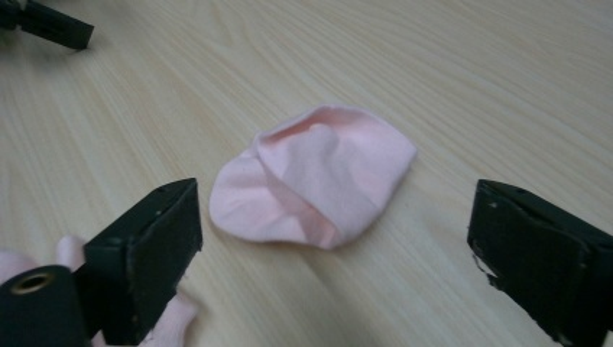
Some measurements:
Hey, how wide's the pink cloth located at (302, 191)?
0.101 metres
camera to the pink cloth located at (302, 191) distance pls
0.155 metres
